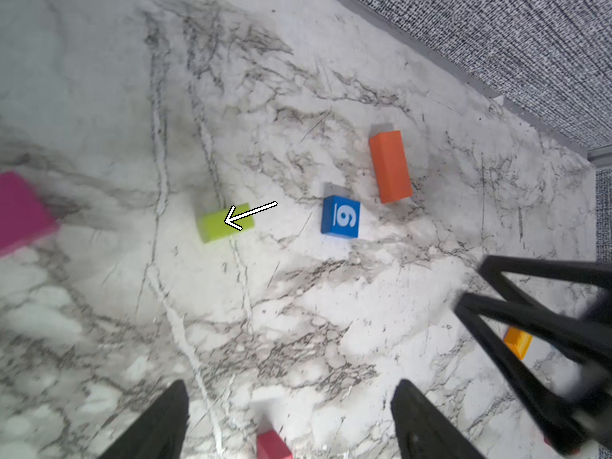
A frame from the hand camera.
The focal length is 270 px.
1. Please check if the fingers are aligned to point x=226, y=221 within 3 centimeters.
No
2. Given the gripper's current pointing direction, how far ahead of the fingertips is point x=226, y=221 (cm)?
8.9 centimeters
